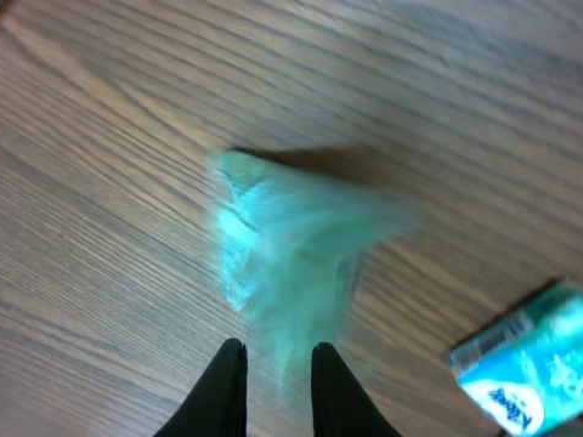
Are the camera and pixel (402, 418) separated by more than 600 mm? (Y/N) N
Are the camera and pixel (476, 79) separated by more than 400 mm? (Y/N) N
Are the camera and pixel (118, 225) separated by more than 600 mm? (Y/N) N
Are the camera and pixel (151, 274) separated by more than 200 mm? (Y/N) Y
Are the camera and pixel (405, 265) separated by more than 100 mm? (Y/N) Y
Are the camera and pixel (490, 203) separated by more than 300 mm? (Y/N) N
